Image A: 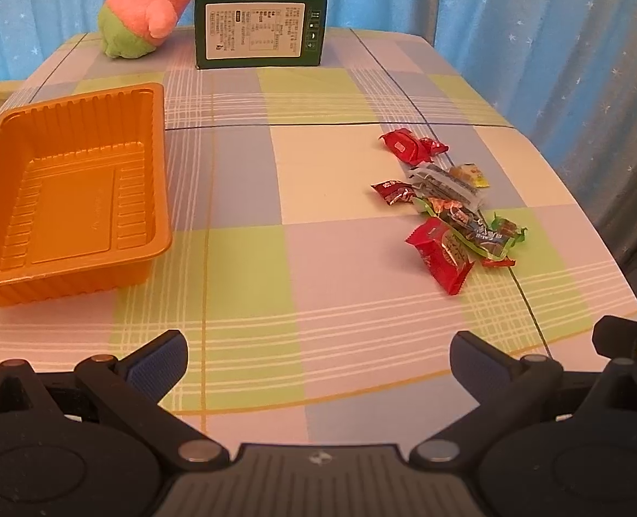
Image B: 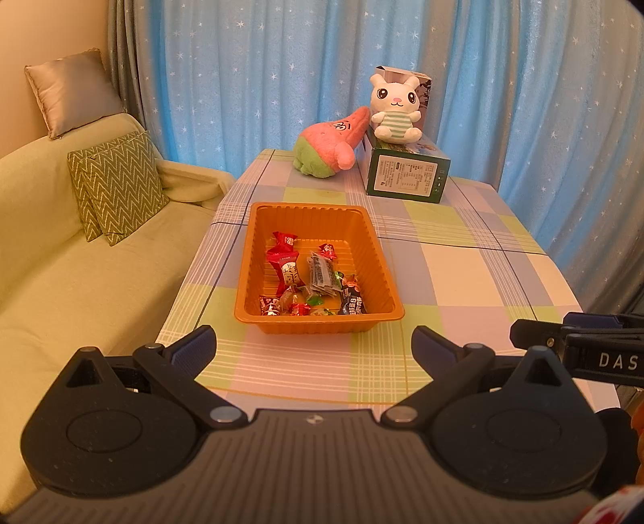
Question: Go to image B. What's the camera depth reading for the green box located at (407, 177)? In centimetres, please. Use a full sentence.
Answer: Measured from the camera, the green box located at (407, 177) is 70.0 centimetres away.

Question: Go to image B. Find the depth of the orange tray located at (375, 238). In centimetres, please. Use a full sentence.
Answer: The range from the camera to the orange tray located at (375, 238) is 49.2 centimetres.

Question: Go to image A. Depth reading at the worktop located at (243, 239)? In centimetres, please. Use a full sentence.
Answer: The picture puts the worktop located at (243, 239) at a depth of 36.6 centimetres.

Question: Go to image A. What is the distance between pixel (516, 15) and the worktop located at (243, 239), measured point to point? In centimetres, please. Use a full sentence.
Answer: The direct distance between pixel (516, 15) and the worktop located at (243, 239) works out to 85.5 centimetres.

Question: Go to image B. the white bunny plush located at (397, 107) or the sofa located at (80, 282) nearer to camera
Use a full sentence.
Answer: Of the white bunny plush located at (397, 107) and the sofa located at (80, 282), the shallower in depth is the white bunny plush.

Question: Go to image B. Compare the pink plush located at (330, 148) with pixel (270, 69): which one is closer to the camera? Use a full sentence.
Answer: Between the pink plush located at (330, 148) and pixel (270, 69), the one more in the foreground is the pink plush located at (330, 148).

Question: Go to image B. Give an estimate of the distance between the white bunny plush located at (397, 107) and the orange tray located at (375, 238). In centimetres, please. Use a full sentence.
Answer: Going straight from the white bunny plush located at (397, 107) to the orange tray located at (375, 238) covers 36.6 centimetres.

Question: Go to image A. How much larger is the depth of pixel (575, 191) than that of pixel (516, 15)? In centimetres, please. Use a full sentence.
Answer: How much farther pixel (575, 191) is than pixel (516, 15) from the camera: 36.6 centimetres.

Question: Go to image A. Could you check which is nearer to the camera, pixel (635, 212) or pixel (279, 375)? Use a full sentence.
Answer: Comparing pixel (635, 212) and pixel (279, 375), the smaller distance from the camera belongs to pixel (279, 375).

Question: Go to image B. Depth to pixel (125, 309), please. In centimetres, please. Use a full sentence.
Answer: The range from the camera to pixel (125, 309) is 79.5 centimetres.

